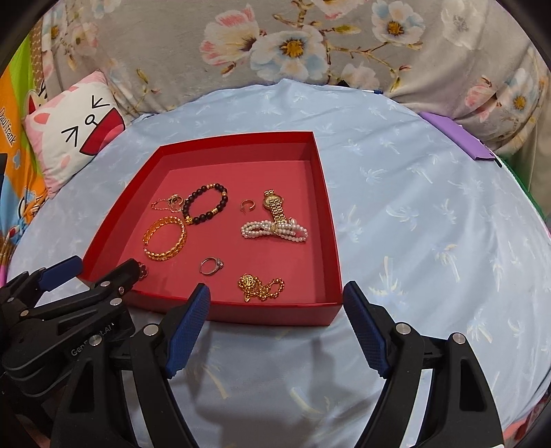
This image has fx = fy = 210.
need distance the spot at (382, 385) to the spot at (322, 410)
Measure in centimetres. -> 5.1 cm
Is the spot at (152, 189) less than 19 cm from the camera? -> no
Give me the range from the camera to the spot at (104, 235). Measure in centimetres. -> 18.5 cm
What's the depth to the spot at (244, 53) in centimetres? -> 45.0 cm
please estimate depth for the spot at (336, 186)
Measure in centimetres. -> 27.1 cm
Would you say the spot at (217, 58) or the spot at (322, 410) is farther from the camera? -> the spot at (217, 58)
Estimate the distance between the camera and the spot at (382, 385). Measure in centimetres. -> 11.9 cm
